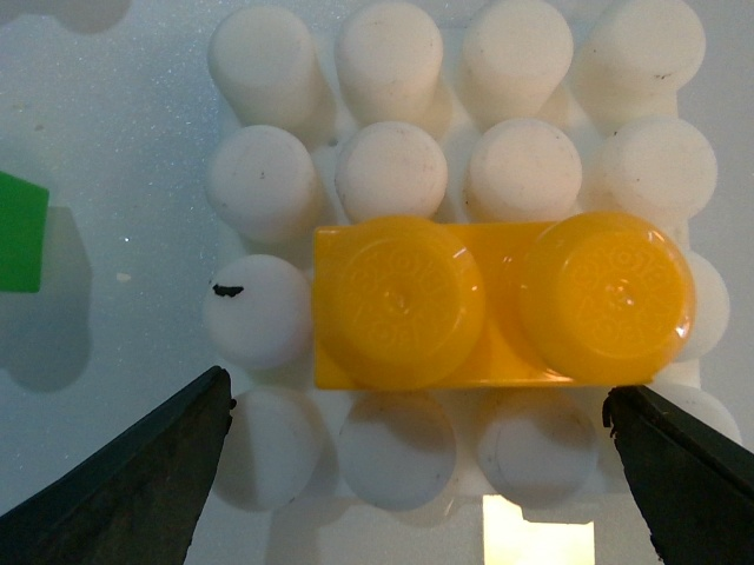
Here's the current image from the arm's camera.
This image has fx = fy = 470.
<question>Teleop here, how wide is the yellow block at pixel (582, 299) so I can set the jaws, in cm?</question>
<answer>2.9 centimeters</answer>
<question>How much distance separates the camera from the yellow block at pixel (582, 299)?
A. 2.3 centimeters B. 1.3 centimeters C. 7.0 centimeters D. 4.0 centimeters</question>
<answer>C</answer>
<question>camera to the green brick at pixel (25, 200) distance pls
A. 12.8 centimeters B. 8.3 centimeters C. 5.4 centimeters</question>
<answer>A</answer>
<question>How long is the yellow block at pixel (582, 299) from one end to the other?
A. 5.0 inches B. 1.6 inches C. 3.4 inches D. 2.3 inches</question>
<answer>D</answer>
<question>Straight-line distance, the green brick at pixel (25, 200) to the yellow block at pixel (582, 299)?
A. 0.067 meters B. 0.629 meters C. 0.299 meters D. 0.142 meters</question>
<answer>D</answer>
